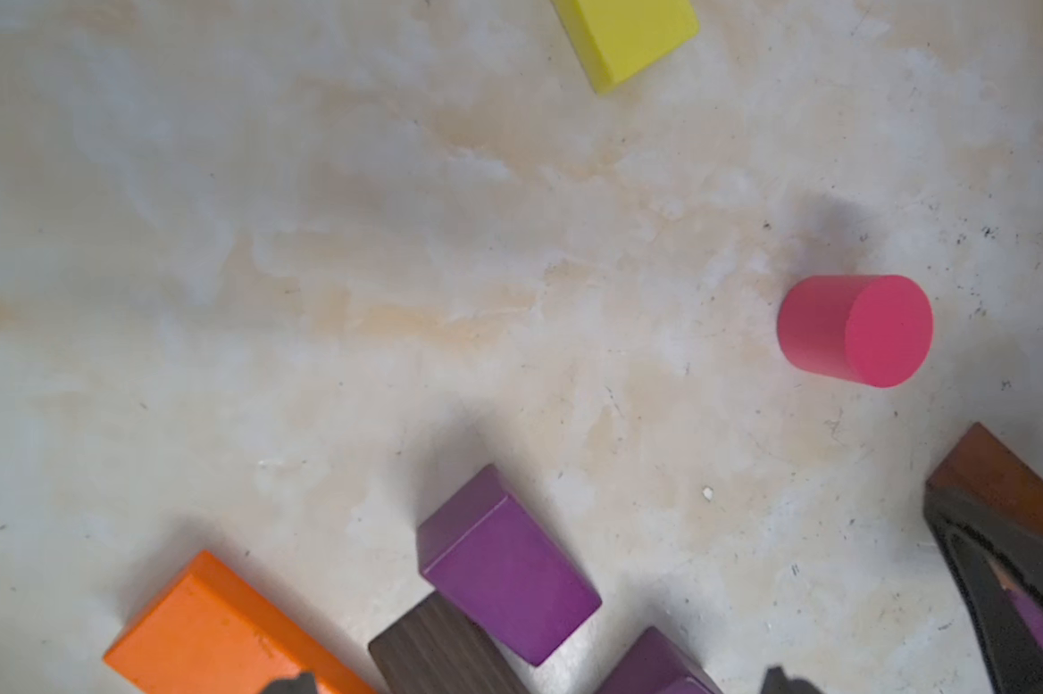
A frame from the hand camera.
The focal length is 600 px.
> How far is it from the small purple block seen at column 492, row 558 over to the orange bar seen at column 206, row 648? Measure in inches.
It's about 3.0 inches.
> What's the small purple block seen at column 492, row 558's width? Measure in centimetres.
Just about 3.0 centimetres.
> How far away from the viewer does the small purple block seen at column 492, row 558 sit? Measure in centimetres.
16.0 centimetres, roughly.
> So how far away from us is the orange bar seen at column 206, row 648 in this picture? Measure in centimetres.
Roughly 15.2 centimetres.
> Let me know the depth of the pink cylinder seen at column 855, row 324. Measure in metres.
Approximately 0.166 metres.
